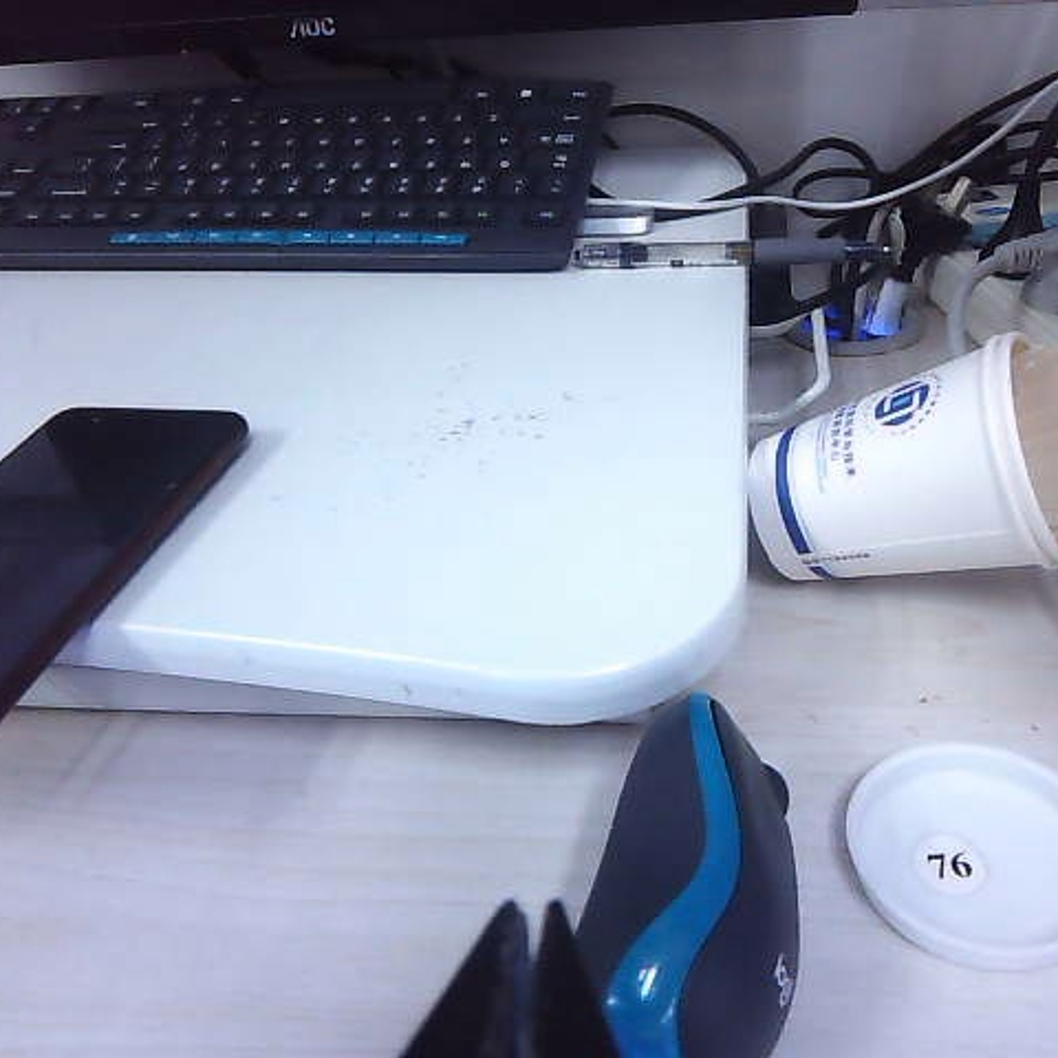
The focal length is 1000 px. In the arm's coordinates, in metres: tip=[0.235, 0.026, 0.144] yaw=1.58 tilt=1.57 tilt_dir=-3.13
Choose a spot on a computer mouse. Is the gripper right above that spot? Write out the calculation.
Computer mouse: at (697, 891)
Where the gripper would land: below the image
Offset right in the image ≈ 0.015 m
Offset up in the image ≈ 0.074 m
Image right, in the arm's axes = (cos(yaw), sin(yaw)) = (cos(1.58), sin(1.58)) = (-0.009, 1.000)
Image up, in the arm's axes = (-sin(yaw), cos(yaw)) = (-1.000, -0.009)
Move = offset right · image right + offset up · image up = 0.015 · (-0.009, 1.000) + 0.074 · (-1.000, -0.009) = (-0.074, 0.014) m
Target = tip + move = (0.235, 0.026) + (-0.074, 0.014) = (0.161, 0.040) m
Length of the move = √((-0.074)² + 0.014²) = 0.075 m
Lined up (within 0.02 m)? 0.075 ≥ 0.02, so no
